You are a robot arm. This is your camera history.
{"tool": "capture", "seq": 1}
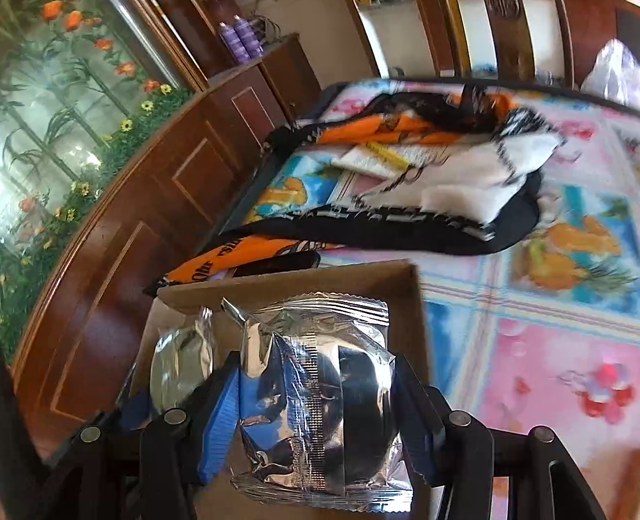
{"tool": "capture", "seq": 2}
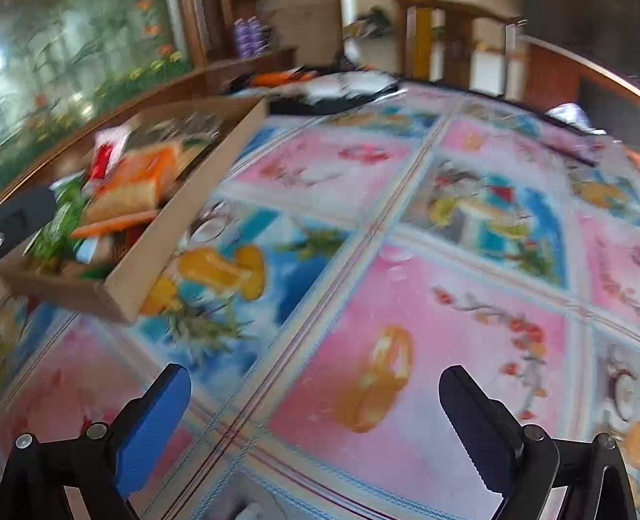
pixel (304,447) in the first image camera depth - 89 mm
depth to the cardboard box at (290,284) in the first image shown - 193 mm
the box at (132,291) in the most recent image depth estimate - 149 mm
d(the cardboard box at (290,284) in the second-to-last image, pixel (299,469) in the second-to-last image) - 121 mm
